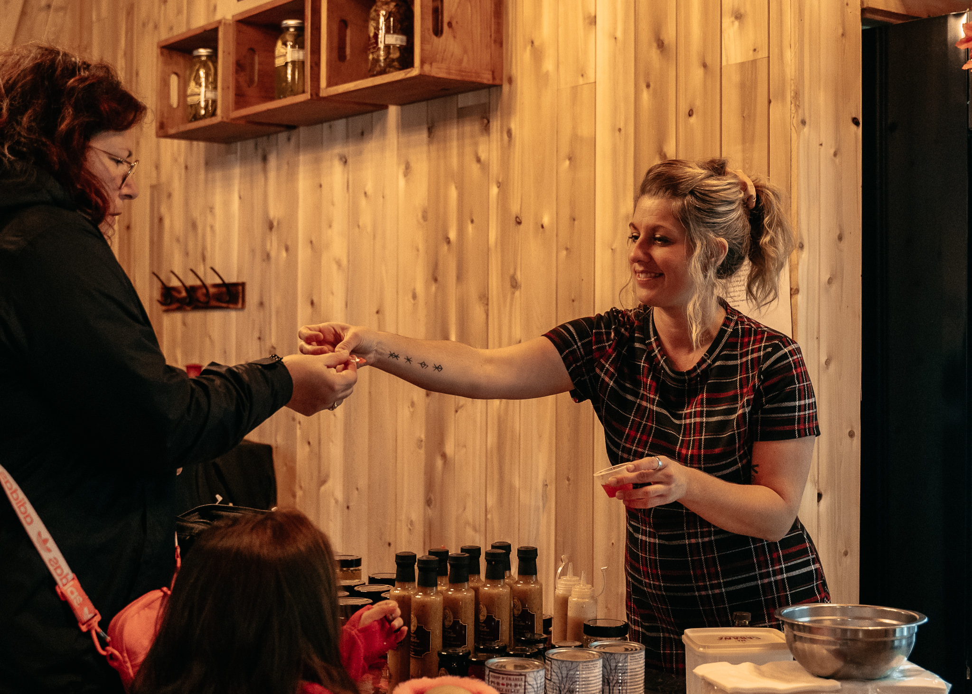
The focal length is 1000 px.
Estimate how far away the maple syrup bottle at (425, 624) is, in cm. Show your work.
Edges: (427, 555), (424, 676)
Actual size ≈ 18.1 cm
Size in the image = √((427 − 424)² + (676 − 555)²) = 121 px
Depth = focal length × actual size / size in the image = 1000 × 18.1 / 121 = 149.6 cm
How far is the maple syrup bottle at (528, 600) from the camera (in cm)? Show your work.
Edges: (524, 545), (527, 634)
Actual size ≈ 14.0 cm
Size in the image = √((527 − 524)² + (634 − 545)²) = 89 px
Depth = focal length × actual size / size in the image = 1000 × 14.0 / 89 = 157.3 cm
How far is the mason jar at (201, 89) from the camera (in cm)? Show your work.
Edges: (202, 48), (202, 119)
Actual size ≈ 28.0 cm
Size in the image = 119 − 48 = 71 px
Depth = focal length × actual size / size in the image = 1000 × 28.0 / 71 = 394.4 cm
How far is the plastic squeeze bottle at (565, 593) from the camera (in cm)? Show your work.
Edges: (566, 555), (558, 640)
Actual size ≈ 14.2 cm
Size in the image = √((566 − 558)² + (640 − 555)²) = 85 px
Depth = focal length × actual size / size in the image = 1000 × 14.2 / 85 = 167.1 cm
